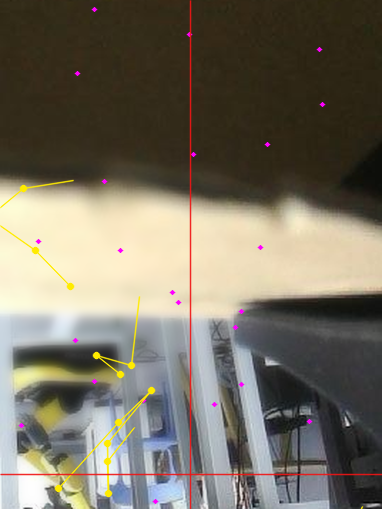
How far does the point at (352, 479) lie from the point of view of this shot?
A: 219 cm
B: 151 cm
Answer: B
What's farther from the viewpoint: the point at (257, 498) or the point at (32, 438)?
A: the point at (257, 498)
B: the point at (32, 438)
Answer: B
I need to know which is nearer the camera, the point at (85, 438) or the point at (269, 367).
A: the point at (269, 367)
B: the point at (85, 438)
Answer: A
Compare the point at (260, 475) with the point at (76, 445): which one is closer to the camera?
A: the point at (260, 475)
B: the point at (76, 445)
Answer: A
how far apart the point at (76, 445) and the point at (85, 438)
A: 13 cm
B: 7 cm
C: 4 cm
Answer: B
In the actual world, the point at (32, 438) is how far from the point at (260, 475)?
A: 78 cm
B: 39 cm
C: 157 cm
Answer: C
